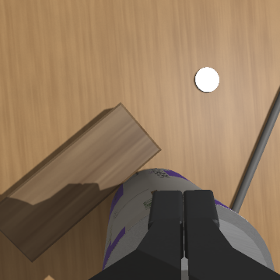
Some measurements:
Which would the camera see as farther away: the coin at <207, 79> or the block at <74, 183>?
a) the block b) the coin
b
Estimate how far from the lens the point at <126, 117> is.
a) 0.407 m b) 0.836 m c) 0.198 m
c
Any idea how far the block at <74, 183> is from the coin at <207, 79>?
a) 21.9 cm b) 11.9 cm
b
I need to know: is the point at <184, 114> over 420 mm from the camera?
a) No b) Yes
a
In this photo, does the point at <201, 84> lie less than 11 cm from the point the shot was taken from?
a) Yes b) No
b
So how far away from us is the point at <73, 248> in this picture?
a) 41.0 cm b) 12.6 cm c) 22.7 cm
c
